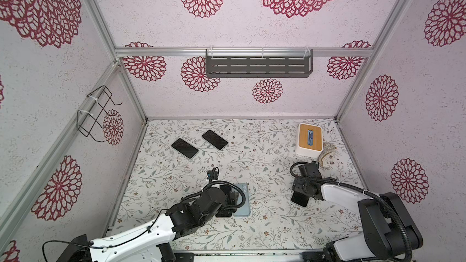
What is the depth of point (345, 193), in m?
0.566
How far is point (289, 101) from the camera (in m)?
1.205
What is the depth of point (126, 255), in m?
0.474
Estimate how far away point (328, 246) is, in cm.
69.5
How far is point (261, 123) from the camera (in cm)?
121.3
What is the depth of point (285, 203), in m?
0.916
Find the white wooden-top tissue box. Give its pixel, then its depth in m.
(310, 137), 1.109 m
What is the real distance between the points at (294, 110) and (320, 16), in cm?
53.4
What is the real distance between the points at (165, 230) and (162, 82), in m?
0.799
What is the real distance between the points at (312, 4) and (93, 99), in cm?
93.0
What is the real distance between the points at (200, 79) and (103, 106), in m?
0.471
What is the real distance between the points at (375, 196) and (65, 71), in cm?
99.2
